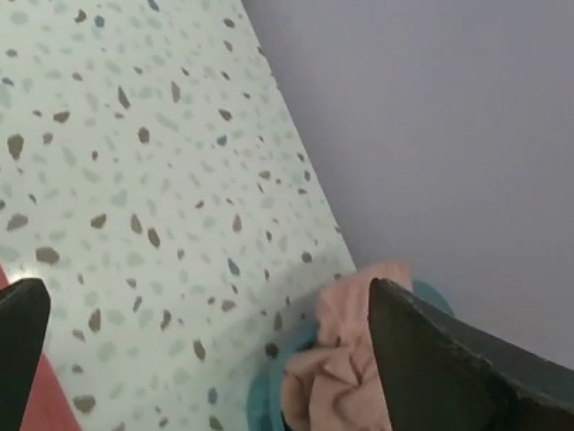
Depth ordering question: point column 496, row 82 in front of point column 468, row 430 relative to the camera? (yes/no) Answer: No
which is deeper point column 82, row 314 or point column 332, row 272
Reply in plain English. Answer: My answer is point column 332, row 272.
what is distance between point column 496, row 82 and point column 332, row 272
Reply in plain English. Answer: approx 29.9cm
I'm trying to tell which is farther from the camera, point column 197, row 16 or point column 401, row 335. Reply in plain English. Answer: It's point column 197, row 16.
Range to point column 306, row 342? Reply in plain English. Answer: About 58.7cm from the camera.
